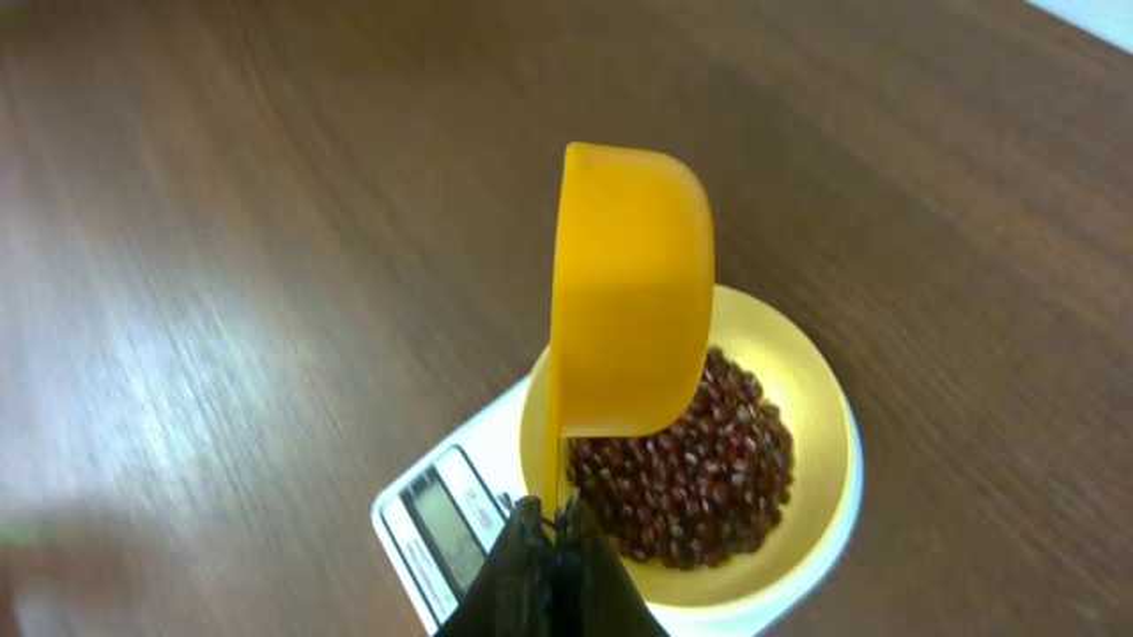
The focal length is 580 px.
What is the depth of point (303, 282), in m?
0.384
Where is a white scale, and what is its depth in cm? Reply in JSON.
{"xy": [438, 515], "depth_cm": 28.4}
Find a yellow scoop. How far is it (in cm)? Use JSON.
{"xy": [631, 303], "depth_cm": 10.0}
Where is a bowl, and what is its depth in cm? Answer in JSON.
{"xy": [753, 333], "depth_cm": 23.5}
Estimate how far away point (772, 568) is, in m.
0.195
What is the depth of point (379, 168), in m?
0.409
